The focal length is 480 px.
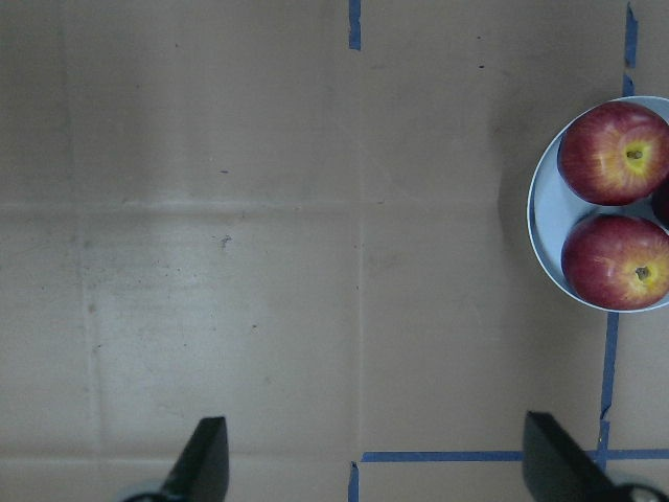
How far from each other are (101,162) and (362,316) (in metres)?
0.267

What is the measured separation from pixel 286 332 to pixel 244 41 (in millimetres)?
256

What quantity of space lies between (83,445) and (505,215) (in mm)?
447

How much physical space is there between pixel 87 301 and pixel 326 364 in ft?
0.739

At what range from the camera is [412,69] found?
16.25 inches

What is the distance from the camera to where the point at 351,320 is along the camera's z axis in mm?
440

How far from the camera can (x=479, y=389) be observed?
17.65 inches

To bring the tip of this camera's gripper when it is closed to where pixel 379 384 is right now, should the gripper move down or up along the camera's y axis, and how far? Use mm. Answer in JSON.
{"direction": "down", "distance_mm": 67}

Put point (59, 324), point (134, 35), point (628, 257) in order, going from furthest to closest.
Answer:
point (59, 324) → point (134, 35) → point (628, 257)

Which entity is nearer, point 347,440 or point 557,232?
point 557,232

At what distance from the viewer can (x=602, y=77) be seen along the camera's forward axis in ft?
1.356

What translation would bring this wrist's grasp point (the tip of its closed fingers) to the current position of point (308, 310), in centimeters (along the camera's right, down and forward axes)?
(-4.0, -0.3, 28.0)

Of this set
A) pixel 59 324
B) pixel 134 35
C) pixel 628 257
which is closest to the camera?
pixel 628 257

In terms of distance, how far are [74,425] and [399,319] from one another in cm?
32.1

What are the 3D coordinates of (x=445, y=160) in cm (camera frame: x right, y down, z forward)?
(9.2, -7.6, 42.2)

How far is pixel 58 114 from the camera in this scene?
417mm

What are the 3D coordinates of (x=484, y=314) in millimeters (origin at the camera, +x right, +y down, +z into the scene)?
(131, 60, 439)

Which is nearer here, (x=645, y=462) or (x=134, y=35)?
(x=134, y=35)

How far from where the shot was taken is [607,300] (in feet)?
1.241

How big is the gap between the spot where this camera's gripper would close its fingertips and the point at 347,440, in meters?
0.319

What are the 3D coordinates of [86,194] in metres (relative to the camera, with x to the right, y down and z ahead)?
(-0.225, -0.047, 0.426)

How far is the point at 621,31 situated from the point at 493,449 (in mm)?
389

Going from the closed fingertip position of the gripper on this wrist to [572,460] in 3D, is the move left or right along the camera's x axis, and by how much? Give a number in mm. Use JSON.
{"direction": "right", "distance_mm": 45}

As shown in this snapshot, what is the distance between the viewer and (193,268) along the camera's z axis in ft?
1.425

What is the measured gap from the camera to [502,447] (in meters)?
0.455

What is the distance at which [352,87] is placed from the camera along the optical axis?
415mm
